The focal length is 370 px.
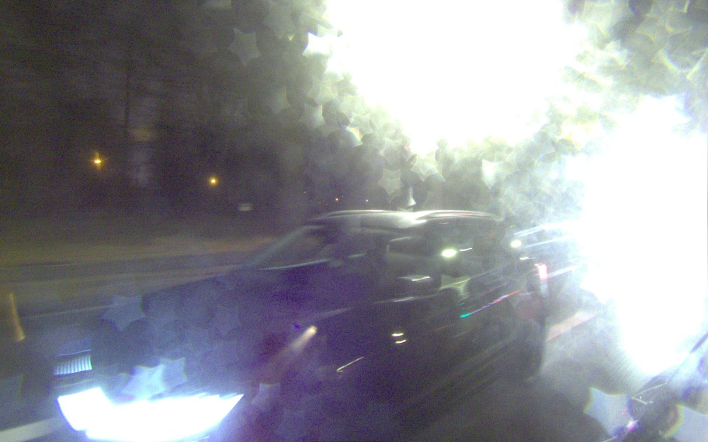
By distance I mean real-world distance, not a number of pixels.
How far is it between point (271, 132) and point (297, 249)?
750 centimetres

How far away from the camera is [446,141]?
17.1 metres

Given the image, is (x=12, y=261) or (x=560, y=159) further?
(x=560, y=159)

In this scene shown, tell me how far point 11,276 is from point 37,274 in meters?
0.37

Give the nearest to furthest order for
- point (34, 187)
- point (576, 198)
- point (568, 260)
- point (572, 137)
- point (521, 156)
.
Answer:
1. point (568, 260)
2. point (34, 187)
3. point (521, 156)
4. point (572, 137)
5. point (576, 198)

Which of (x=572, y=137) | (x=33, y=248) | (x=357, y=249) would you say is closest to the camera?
(x=357, y=249)

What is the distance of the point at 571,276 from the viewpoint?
9.12 metres

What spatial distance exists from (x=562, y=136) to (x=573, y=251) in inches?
529

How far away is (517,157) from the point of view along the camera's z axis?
18018 millimetres

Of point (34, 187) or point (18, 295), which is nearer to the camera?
point (18, 295)

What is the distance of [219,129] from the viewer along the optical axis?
995 centimetres

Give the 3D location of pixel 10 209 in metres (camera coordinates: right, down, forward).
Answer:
(-14.42, -0.31, 15.61)

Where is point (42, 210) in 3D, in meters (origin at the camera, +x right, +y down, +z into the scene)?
(-12.55, -0.23, 14.96)

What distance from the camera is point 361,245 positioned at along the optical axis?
12.4 ft

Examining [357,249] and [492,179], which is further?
[492,179]

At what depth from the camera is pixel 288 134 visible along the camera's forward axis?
9.42 m

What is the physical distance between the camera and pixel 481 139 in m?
15.1

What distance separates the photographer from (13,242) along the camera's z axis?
1118 cm

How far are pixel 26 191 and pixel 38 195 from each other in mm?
496

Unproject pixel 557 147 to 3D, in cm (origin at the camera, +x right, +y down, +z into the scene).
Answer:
(1448, -461, 2542)

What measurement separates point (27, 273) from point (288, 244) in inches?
278

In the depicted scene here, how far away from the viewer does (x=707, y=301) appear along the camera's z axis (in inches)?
263

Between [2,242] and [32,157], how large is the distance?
4.42m
